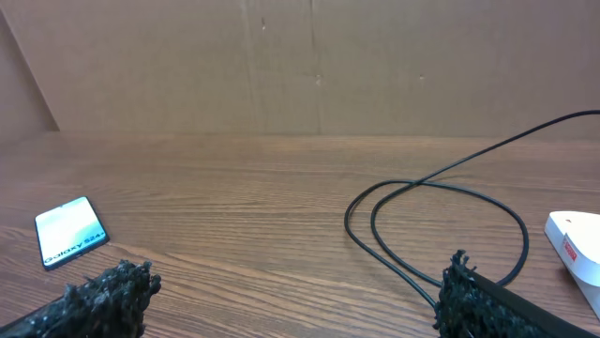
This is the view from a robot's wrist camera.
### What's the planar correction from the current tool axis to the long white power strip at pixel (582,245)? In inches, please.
The sideways and vertical offset from the gripper's axis to the long white power strip at pixel (582,245) is 9.4 inches to the right and 3.7 inches down.

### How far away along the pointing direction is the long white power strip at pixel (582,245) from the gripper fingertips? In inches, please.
The long white power strip at pixel (582,245): 5.3 inches.

